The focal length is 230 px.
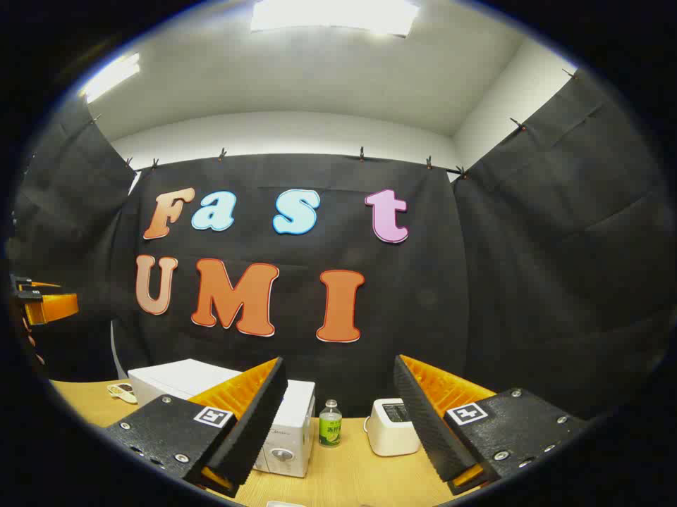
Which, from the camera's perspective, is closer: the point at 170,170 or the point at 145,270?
the point at 145,270

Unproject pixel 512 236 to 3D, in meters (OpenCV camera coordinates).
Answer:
(0.698, -0.081, 0.702)

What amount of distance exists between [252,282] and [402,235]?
0.62m

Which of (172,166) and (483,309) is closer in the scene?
(483,309)

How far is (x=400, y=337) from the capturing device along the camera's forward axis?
754 mm

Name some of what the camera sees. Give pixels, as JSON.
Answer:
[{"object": "wooden tabletop", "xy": [343, 472]}]

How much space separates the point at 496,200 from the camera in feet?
2.67

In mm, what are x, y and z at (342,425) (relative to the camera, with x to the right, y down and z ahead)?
(14, 699, 575)

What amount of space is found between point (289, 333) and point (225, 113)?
8.330 feet

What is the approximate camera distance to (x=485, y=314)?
2.363ft

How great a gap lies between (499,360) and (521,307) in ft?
0.77

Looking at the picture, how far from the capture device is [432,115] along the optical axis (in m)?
1.79

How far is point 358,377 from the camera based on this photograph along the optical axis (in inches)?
27.40

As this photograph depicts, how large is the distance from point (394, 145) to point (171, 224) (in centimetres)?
197.5

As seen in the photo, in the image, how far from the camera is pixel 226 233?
846 millimetres

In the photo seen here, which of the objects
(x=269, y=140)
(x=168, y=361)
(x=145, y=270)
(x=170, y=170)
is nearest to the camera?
(x=168, y=361)

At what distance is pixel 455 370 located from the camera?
0.70m

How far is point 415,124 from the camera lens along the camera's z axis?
6.482ft
